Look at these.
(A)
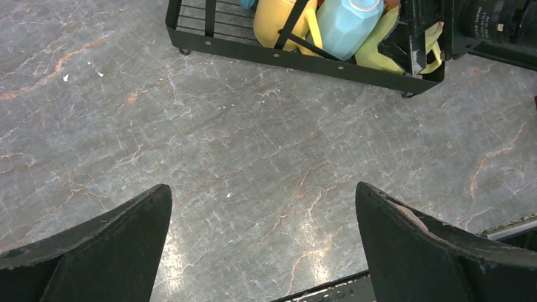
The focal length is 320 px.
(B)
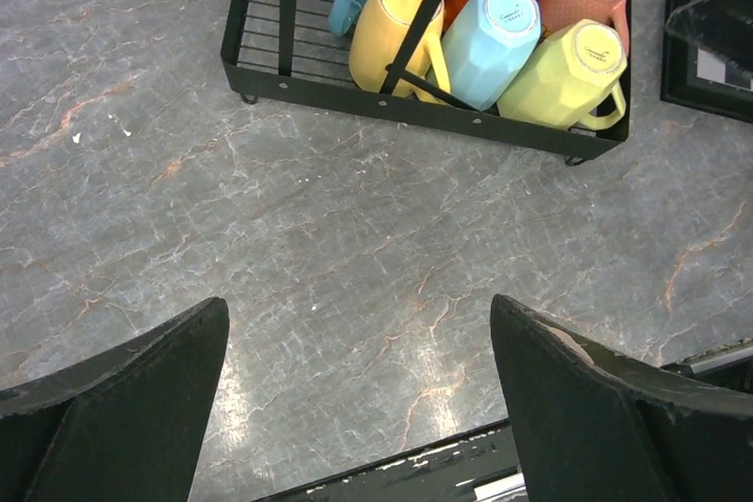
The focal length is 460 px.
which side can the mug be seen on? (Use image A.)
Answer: right
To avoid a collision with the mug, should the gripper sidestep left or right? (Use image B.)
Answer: left
